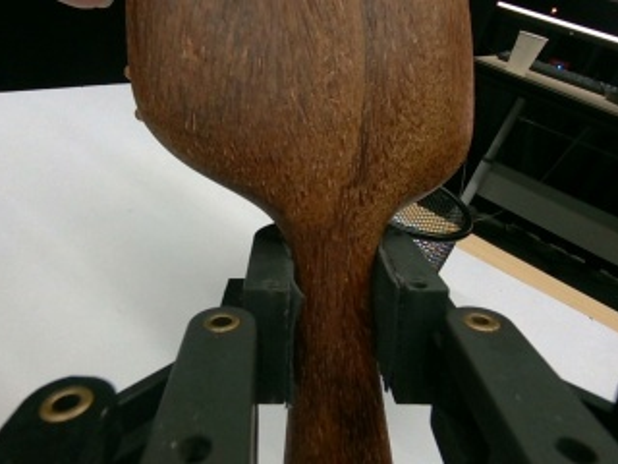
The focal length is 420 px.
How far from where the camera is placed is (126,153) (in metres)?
0.414

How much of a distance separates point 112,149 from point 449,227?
1.070 feet

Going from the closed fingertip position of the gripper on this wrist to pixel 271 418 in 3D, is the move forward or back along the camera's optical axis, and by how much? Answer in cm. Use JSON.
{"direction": "forward", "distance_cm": 11.4}

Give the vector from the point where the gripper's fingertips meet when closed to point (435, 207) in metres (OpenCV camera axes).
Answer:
(0.082, -0.023, 0.180)

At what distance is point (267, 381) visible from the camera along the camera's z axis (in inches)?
2.86

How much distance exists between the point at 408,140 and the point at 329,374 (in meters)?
0.047

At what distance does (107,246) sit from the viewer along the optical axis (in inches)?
11.72

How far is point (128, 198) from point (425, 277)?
12.98 inches

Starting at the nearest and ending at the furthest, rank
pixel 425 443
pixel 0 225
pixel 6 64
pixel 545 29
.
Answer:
pixel 425 443 < pixel 0 225 < pixel 6 64 < pixel 545 29

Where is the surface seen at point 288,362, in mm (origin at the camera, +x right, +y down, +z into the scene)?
(-4, 23, 74)

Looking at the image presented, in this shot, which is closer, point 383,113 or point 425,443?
point 383,113

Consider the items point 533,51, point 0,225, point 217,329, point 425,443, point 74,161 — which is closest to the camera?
point 217,329

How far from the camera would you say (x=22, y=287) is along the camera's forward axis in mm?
248

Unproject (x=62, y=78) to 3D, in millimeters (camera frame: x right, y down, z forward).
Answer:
(-522, -325, 864)

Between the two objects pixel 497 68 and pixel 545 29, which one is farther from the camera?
pixel 545 29

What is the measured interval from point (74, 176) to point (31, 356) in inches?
7.50

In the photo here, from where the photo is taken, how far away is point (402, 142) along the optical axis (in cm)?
8.2

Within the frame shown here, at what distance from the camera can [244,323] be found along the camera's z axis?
0.223 feet

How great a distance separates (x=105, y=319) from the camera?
9.71 inches

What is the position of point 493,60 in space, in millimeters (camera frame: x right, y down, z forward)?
(551, -512, 1273)

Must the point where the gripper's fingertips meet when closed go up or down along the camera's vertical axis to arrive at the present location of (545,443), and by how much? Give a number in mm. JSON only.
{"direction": "down", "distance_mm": 17}

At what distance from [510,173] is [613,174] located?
38.3 cm

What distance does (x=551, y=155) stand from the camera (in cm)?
172.5

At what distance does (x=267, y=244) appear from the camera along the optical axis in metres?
0.091

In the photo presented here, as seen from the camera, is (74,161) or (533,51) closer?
(74,161)

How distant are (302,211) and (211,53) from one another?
1.31 inches

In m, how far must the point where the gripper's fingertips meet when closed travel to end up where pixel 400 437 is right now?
0.174
